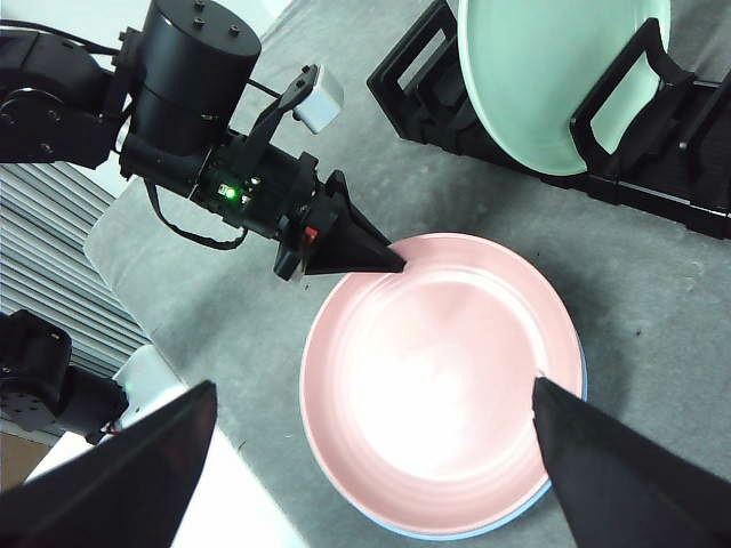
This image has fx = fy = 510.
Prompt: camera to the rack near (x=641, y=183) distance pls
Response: 14 inches

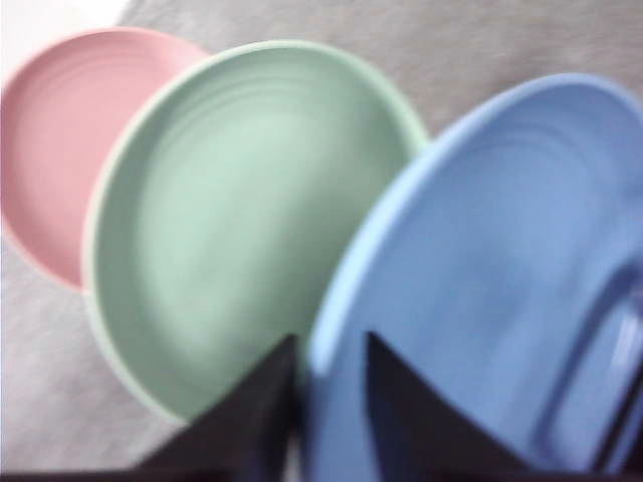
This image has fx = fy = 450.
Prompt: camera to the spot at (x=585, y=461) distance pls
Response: 8 inches

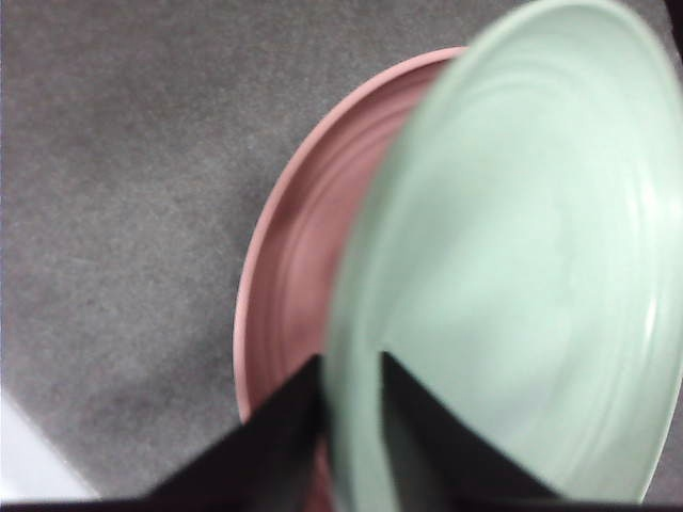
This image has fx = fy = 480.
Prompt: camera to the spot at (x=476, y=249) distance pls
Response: 5 inches

